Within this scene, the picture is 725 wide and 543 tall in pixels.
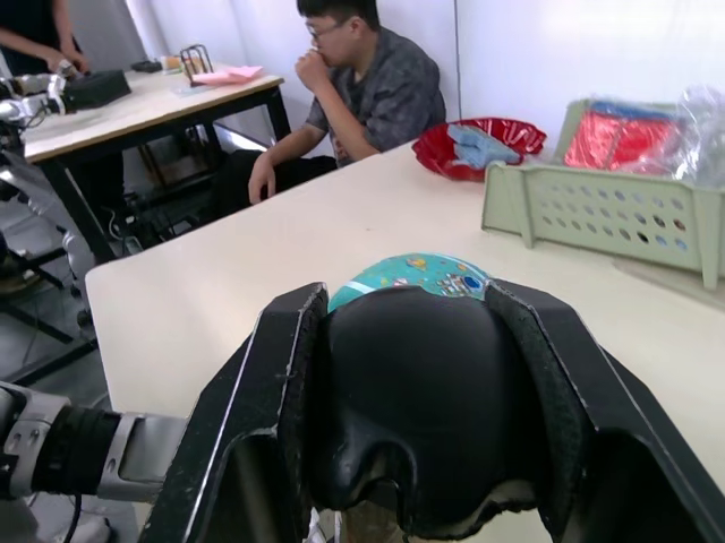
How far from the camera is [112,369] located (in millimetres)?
539

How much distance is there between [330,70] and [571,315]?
55.01 inches

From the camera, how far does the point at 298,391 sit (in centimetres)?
6.7

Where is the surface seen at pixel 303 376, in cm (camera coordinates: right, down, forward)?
(-0.9, 1.7, 7.0)

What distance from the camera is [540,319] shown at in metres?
0.071

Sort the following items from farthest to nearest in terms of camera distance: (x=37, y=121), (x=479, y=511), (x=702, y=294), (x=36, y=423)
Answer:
1. (x=37, y=121)
2. (x=702, y=294)
3. (x=36, y=423)
4. (x=479, y=511)

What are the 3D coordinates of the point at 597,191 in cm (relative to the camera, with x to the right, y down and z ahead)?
(26.9, -8.9, 50.6)

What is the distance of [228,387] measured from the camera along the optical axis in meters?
0.064

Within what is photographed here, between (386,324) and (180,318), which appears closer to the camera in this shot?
(386,324)

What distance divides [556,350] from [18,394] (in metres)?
0.389

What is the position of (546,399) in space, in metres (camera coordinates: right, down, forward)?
(0.027, 0.019, 0.066)

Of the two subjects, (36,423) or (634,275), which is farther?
(634,275)

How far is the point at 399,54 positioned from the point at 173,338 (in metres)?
0.942

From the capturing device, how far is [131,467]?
317 millimetres

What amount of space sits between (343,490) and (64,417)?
0.346m

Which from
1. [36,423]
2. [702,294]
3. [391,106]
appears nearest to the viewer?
[36,423]

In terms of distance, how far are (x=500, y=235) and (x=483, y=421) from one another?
0.589m

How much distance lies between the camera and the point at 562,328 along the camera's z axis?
6.9cm

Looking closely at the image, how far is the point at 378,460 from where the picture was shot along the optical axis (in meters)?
0.063

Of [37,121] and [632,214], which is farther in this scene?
[37,121]

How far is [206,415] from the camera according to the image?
2.39 inches

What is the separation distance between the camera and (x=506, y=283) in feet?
0.298
